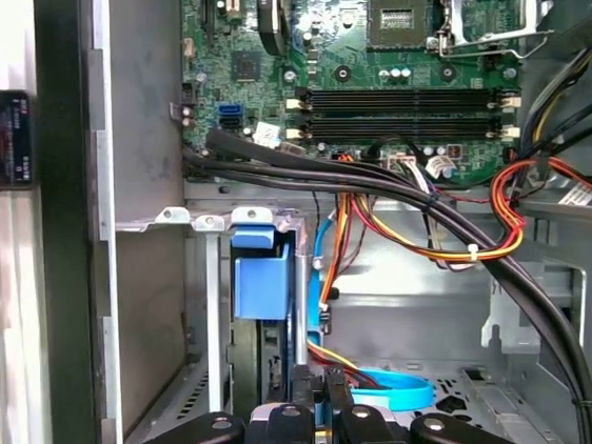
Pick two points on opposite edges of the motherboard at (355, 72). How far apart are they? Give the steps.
True size: about 24.5 cm
Edge pixels: (182, 72), (518, 72)
Size in the image = 518 - 182 = 336 px
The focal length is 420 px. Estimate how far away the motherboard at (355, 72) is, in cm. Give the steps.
Depth = focal length * true size / size in the image = 420 * 24.5 / 336 = 30.6 cm
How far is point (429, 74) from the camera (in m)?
0.301
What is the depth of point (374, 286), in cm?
33.4
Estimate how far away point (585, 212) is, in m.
0.215
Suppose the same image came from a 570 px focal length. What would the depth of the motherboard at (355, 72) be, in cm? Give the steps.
Depth = focal length * true size / size in the image = 570 * 24.5 / 336 = 41.6 cm
